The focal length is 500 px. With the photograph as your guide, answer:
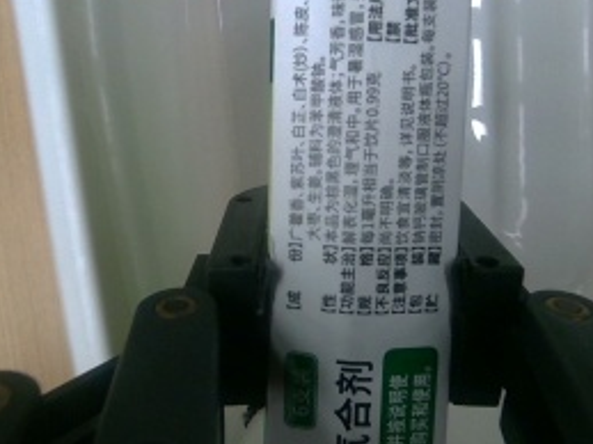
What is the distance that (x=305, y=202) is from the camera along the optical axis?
0.079 metres

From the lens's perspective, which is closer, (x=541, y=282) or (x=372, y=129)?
(x=372, y=129)

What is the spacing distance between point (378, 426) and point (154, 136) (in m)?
0.169

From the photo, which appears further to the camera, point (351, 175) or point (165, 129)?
point (165, 129)

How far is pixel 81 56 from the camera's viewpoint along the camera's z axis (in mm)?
210

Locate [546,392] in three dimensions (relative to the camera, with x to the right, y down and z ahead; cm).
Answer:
(3.1, 2.1, 6.3)

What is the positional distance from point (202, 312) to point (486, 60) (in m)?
0.175

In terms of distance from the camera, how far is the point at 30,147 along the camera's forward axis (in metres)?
0.217

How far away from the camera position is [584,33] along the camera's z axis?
0.197 metres

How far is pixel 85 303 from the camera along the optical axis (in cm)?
22.8

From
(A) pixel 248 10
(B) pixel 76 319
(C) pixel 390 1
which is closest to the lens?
(C) pixel 390 1

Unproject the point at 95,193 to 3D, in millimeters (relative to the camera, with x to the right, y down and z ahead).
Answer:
(-89, -13, 219)

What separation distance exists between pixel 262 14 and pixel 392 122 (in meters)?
0.150

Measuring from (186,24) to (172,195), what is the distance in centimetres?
7.3

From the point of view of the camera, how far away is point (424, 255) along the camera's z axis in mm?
80

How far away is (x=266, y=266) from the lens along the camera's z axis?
0.273 feet

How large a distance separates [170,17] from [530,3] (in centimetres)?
14.7

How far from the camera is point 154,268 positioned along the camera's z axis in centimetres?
22.4

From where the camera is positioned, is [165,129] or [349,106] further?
[165,129]

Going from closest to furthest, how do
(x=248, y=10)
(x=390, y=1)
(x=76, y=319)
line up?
(x=390, y=1)
(x=248, y=10)
(x=76, y=319)

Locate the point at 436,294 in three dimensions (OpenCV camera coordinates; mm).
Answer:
(22, 12, 80)

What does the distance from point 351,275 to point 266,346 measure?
19 millimetres

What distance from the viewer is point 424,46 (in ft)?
0.246
